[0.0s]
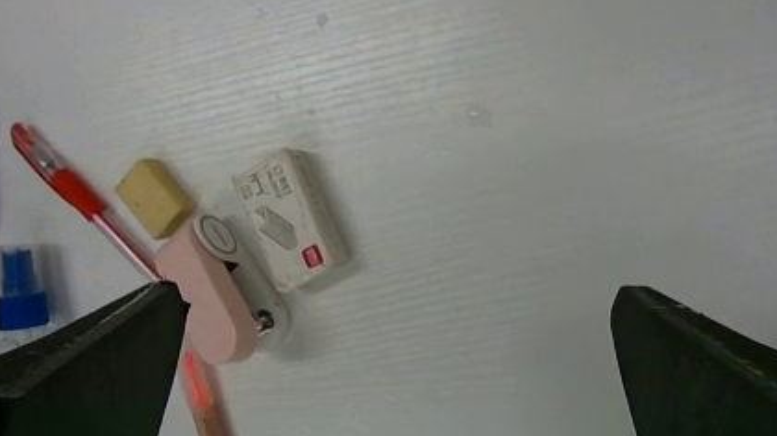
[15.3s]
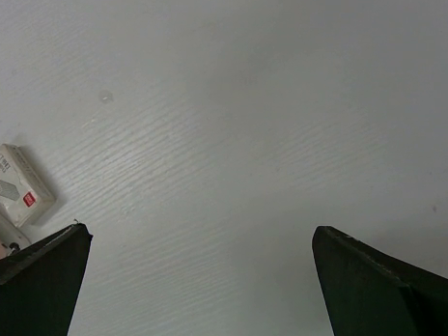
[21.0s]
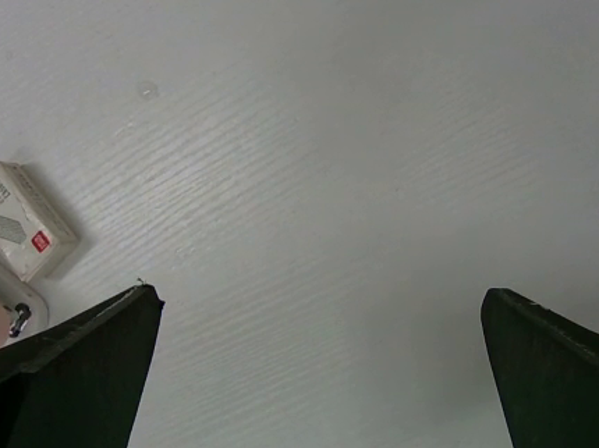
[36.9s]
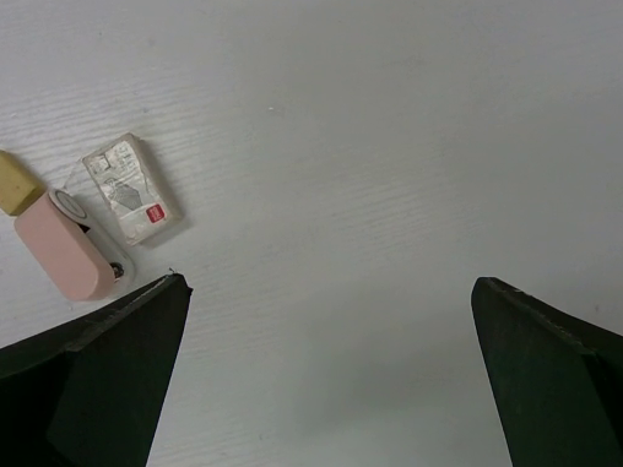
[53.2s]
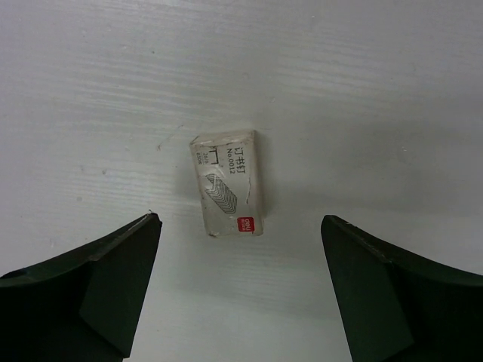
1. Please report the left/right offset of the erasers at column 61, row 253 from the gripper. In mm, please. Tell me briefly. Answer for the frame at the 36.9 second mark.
Should be 132 mm left.
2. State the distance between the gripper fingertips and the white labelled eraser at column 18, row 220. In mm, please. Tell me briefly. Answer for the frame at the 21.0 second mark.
Something like 187 mm.
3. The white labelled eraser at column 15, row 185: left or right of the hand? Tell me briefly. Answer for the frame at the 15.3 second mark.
I'd say left.
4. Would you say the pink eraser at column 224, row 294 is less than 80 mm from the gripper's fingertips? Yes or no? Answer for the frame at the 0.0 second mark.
No
